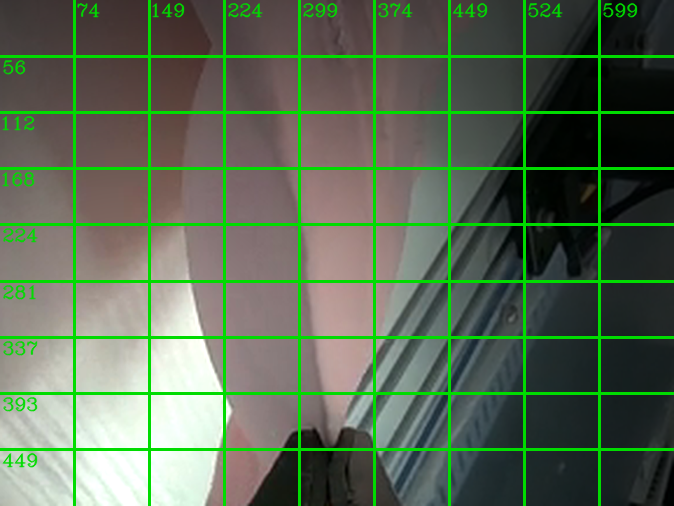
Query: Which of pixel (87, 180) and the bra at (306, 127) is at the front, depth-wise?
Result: That would be the bra at (306, 127).
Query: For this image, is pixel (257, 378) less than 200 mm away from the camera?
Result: Yes
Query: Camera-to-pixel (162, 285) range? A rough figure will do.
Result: It's about 250 mm away.
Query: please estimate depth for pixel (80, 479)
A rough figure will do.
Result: Depth: 233 mm.
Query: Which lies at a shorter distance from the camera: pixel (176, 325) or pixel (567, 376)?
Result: Pixel (176, 325), by the look of it.
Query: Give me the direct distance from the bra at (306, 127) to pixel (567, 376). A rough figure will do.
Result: Around 528 mm, point to point.
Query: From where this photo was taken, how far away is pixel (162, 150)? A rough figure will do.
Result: The camera is 242 mm from pixel (162, 150).
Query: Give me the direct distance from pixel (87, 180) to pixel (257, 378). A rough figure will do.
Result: I'd say 105 mm.
